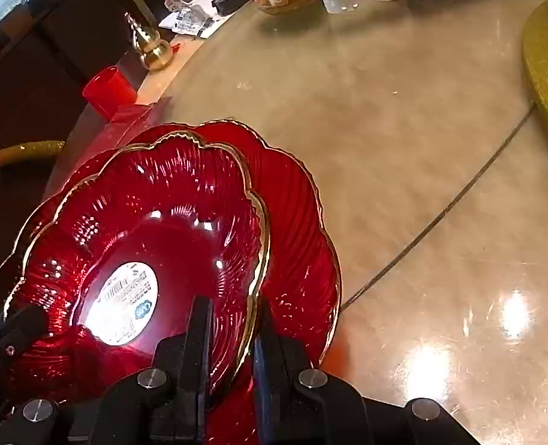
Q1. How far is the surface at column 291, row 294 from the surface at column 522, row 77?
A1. about 25.4cm

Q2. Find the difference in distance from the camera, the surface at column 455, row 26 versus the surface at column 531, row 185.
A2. about 9.5cm

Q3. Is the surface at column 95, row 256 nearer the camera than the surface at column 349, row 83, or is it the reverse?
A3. the surface at column 95, row 256

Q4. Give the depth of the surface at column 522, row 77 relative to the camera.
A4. about 22.3cm

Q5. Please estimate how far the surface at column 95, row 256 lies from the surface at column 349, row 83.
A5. about 22.5cm

